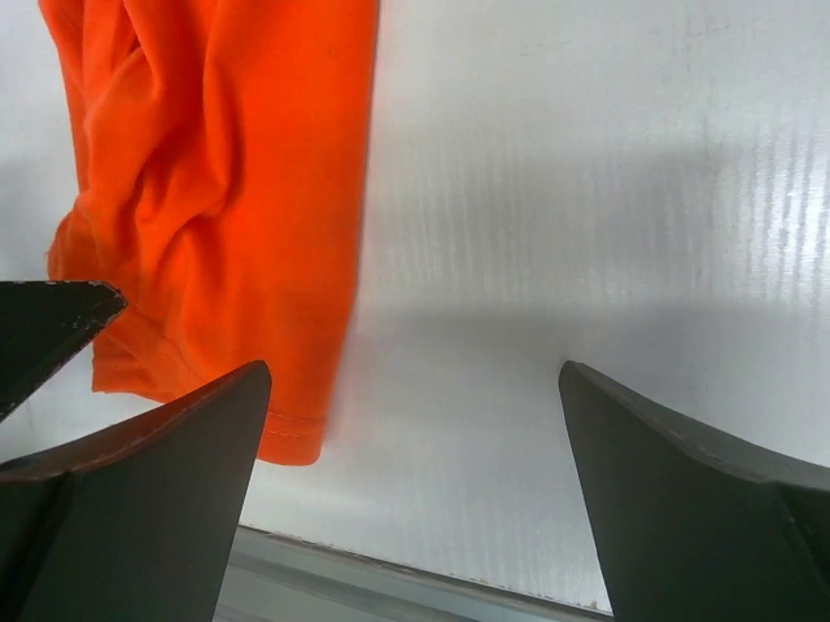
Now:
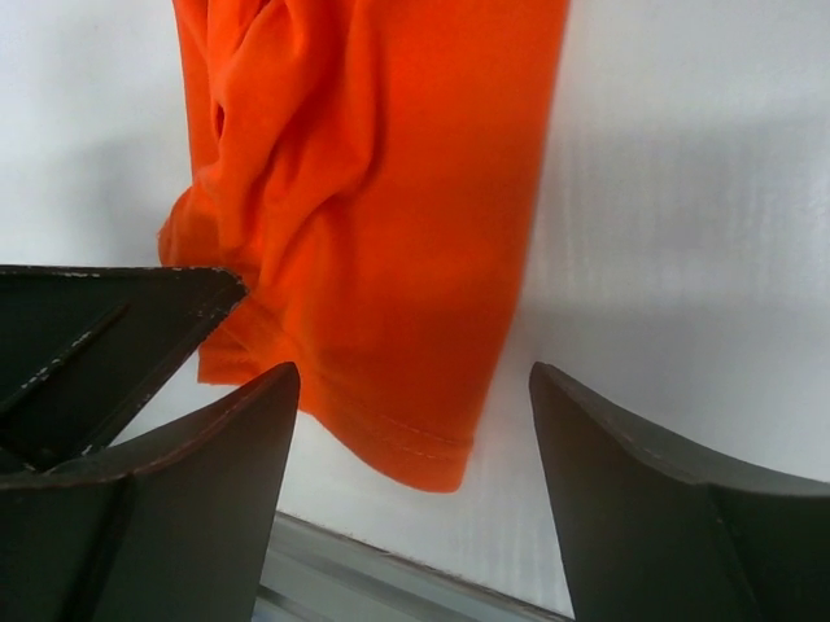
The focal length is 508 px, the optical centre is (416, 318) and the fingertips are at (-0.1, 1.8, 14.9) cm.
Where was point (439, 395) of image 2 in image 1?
[293, 382]
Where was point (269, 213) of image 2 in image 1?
[140, 232]
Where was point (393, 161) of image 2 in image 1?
[249, 186]
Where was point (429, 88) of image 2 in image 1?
[275, 125]
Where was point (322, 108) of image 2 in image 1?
[185, 141]
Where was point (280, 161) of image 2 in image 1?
[147, 188]
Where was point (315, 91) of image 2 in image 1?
[177, 127]
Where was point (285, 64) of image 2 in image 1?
[145, 106]
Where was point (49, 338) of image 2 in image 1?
out of view
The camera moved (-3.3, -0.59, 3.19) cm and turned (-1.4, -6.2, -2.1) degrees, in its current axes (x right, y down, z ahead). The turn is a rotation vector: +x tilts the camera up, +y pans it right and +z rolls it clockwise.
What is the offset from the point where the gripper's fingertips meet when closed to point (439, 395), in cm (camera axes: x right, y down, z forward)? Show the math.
Match in image 1: (293, 382)
Lens distortion: small
Corrected for the turn = (293, 382) rotated by (1.4, 6.2, 2.1) degrees = (348, 365)
Disparity in x = 348 - 439 = -91 px
Pixels from centre = 348 - 416 = -68 px
Depth = (focal length * move right - pixels from centre * move ahead) / disparity = (508 * (-3.3) - (-68) * 3.19) / (-91) = (-1676.4 - (-216.92)) / (-91) = -1459.48 / (-91) = 16.0 cm
Right of the camera = (x - centre x) * depth / focal length = (439 - 416) * 16.0 / 508 = 0.7 cm
Down from the camera = (y - centre y) * depth / focal length = (395 - 318) * 16.0 / 508 = 2.4 cm
Offset = (right, down, depth) - fingertips = (0.7, 2.4, 16.0) - (-0.1, 1.8, 14.9) = (0.8, 0.6, 1.1) cm
Would closing now pinch that exact spot? maybe
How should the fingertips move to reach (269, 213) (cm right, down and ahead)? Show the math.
Match in image 1: (140, 232)
Lens distortion: small
Corrected for the turn = (140, 232) rotated by (1.4, 6.2, 2.1) degrees = (210, 215)
Disparity in x = 210 - 269 = -59 px
Pixels from centre = 210 - 416 = -206 px
Depth = (focal length * move right - pixels from centre * move ahead) / disparity = (508 * (-3.3) - (-206) * 3.19) / (-59) = (-1676.4 - (-657.14)) / (-59) = -1019.26 / (-59) = 17.3 cm
Right of the camera = (x - centre x) * depth / focal length = (269 - 416) * 17.3 / 508 = -5.0 cm
Down from the camera = (y - centre y) * depth / focal length = (213 - 318) * 17.3 / 508 = -3.6 cm
Offset = (right, down, depth) - fingertips = (-5.0, -3.6, 17.3) - (-0.1, 1.8, 14.9) = (-4.9, -5.4, 2.4) cm
Would closing now pinch that exact spot? no
